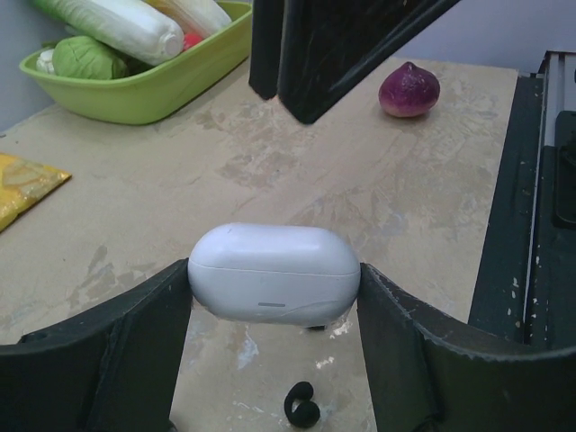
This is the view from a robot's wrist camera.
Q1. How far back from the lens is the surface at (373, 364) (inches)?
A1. 4.8 inches.

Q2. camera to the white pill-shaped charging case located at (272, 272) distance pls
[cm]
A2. 12.7 centimeters.

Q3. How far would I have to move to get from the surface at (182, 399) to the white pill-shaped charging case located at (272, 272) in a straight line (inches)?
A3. 6.8 inches.

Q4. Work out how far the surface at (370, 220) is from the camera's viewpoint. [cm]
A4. 34.4 centimeters.

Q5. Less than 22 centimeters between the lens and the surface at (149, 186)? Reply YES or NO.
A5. NO.

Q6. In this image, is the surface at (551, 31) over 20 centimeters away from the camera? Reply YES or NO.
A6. YES.

